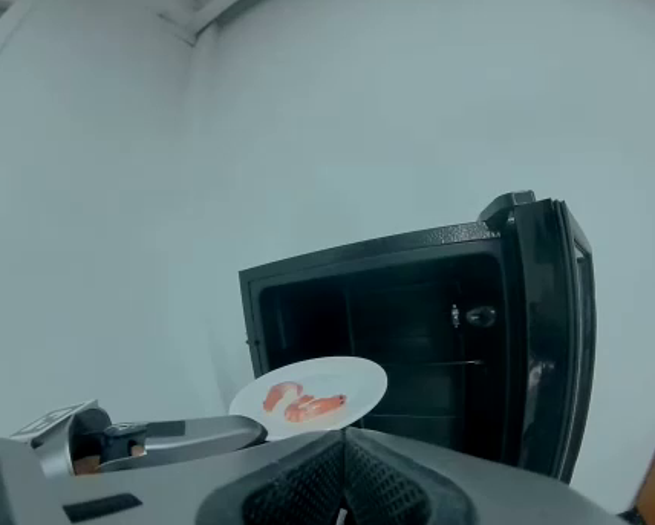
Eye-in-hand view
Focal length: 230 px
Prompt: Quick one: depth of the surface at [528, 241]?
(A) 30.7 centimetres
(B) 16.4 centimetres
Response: B

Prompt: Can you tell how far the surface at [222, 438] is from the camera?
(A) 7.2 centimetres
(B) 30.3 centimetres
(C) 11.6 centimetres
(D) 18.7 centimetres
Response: C

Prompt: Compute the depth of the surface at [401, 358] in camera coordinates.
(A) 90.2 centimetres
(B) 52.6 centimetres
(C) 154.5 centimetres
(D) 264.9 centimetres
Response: B

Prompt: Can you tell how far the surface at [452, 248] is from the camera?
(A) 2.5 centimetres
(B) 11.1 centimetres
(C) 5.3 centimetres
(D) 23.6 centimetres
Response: D

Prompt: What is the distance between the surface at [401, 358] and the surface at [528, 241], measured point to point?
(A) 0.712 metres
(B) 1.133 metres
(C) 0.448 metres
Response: C

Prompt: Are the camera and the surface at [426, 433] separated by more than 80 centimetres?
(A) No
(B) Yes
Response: A

